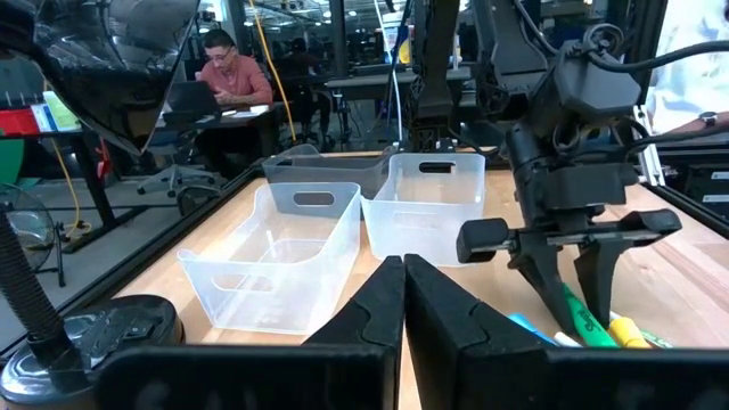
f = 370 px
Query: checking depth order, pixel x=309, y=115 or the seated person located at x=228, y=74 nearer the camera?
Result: the seated person located at x=228, y=74
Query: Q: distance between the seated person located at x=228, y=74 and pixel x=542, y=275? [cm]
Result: 229.6 centimeters
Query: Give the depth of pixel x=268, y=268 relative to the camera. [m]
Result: 0.308 meters
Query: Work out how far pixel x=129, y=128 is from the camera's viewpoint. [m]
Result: 0.253 meters
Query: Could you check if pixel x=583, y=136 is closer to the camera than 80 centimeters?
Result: yes
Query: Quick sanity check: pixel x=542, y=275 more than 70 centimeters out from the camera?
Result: no
